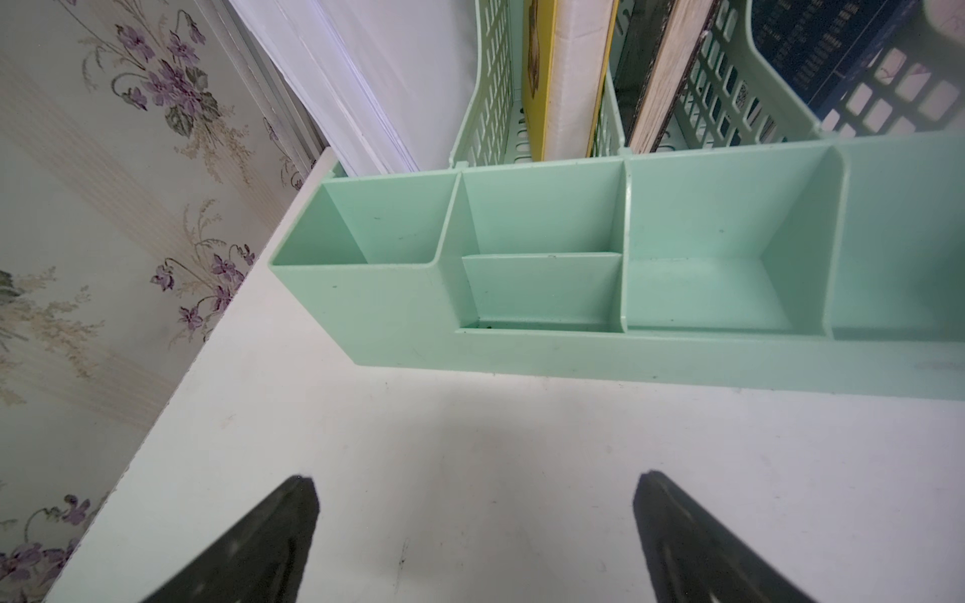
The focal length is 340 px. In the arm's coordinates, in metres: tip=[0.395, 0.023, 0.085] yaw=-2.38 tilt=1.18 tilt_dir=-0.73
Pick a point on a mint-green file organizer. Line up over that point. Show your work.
Mint-green file organizer: pixel (574, 292)
Going straight down, the gripper lands at: (508, 532)
Offset right in the picture ≈ 0.044 m
Offset up in the picture ≈ 0.094 m
Picture right, in the arm's axes = (cos(yaw), sin(yaw)) = (cos(-2.38), sin(-2.38)) = (-0.724, -0.690)
Picture up, in the arm's axes = (-sin(yaw), cos(yaw)) = (0.690, -0.724)
Move = offset right * picture right + offset up * picture up = 0.044 * (-0.724, -0.690) + 0.094 * (0.690, -0.724) = (0.033, -0.098) m
Target = tip + move = (0.395, 0.023) + (0.033, -0.098) = (0.428, -0.075) m
Length of the move = sqrt(0.033^2 + (-0.098)^2) = 0.103 m
Already lined up (within 0.02 m)? 0.103 >= 0.02, so no
